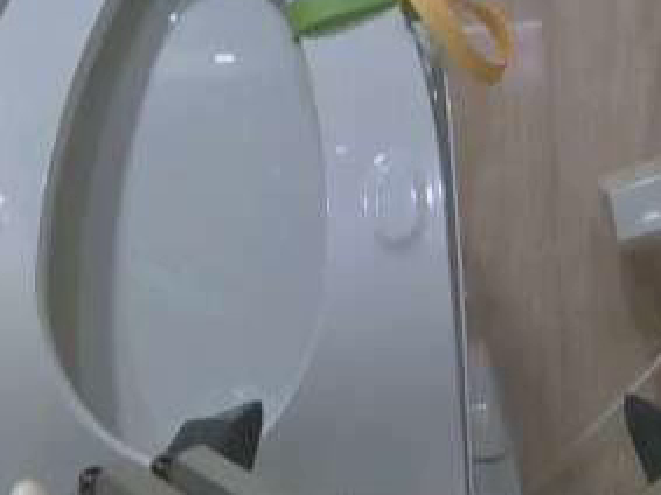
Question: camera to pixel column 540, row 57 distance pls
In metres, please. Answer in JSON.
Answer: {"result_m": 0.820}

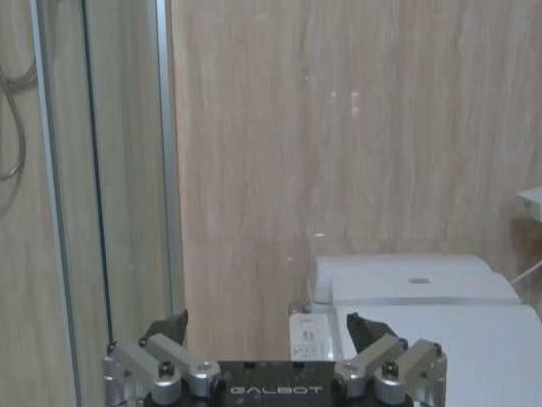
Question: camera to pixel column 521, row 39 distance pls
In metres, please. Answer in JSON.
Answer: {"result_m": 0.920}

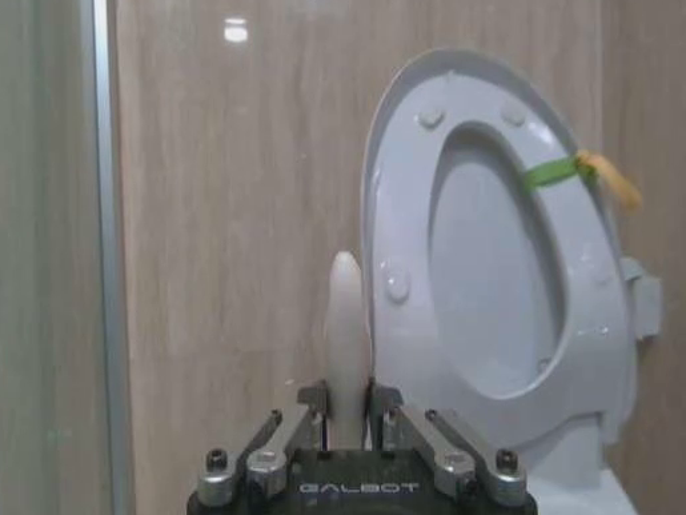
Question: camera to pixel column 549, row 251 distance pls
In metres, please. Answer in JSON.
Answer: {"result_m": 0.652}

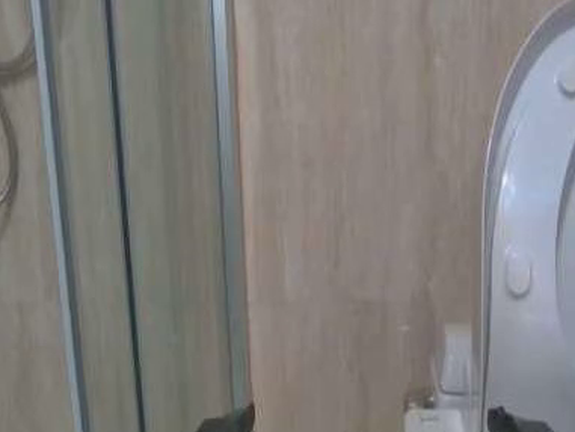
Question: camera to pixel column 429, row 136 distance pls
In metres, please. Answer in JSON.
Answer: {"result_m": 0.922}

